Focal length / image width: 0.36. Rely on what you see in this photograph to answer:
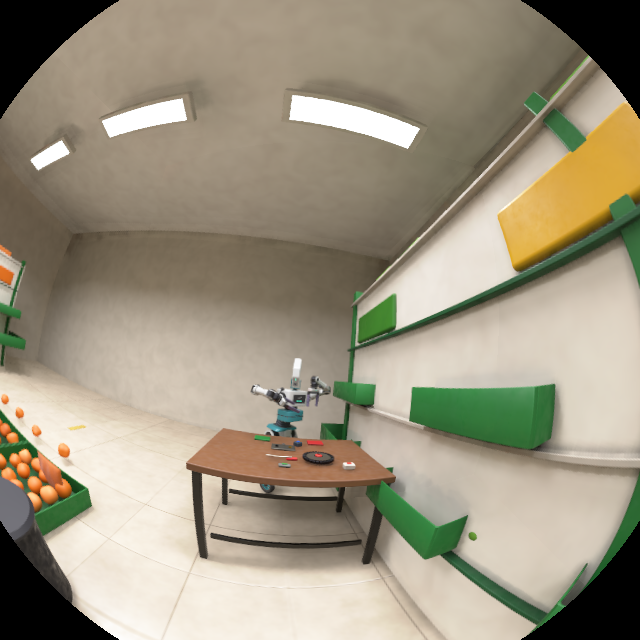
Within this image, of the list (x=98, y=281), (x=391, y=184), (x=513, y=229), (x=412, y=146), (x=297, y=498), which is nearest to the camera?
(x=513, y=229)

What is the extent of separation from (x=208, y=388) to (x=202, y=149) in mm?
4363

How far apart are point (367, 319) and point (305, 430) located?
310.2 cm

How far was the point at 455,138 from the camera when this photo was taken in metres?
1.976

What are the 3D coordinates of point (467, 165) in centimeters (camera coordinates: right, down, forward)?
(220.2, -230.6, 233.6)

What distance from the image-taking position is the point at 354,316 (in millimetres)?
2675

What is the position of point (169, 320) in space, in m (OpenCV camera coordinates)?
(-3.290, 0.011, 4.229)

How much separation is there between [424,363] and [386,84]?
2944 millimetres

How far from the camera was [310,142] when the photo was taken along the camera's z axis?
99.27 inches

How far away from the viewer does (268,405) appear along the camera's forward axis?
4.226 metres

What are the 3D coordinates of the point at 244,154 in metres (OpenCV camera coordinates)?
(-1.162, -2.547, 2.724)

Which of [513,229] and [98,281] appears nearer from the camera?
[513,229]

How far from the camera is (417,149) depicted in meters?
2.353

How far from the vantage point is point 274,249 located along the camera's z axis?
503.3 centimetres

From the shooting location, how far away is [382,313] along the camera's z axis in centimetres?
187.3

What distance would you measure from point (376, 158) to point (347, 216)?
149.4 centimetres

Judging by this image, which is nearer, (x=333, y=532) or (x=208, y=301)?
(x=333, y=532)

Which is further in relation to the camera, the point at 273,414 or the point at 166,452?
the point at 273,414

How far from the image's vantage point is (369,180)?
10.260 ft

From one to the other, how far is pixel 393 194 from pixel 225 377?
182.60 inches

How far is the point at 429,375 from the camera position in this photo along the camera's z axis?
1148 millimetres

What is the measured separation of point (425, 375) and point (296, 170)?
3.431 metres

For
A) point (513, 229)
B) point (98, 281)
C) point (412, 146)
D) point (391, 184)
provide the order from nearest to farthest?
point (513, 229) < point (412, 146) < point (391, 184) < point (98, 281)
